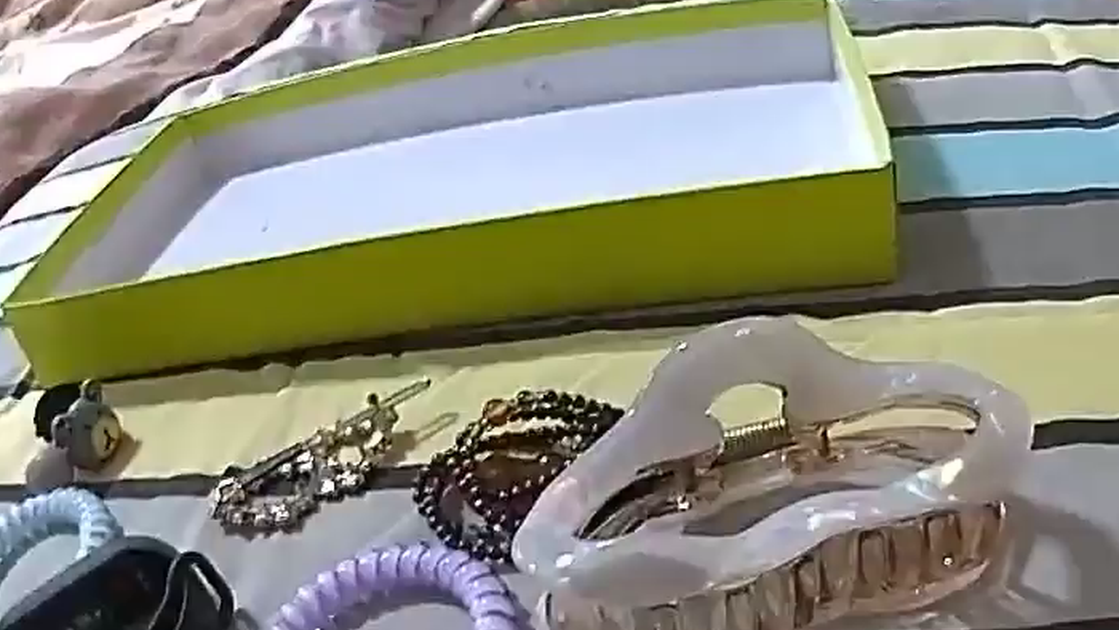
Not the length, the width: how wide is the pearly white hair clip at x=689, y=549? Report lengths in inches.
2.1
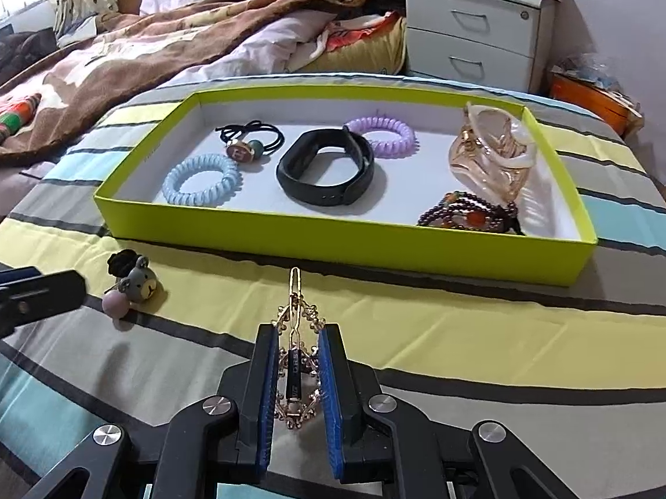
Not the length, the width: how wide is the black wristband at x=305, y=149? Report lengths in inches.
2.3
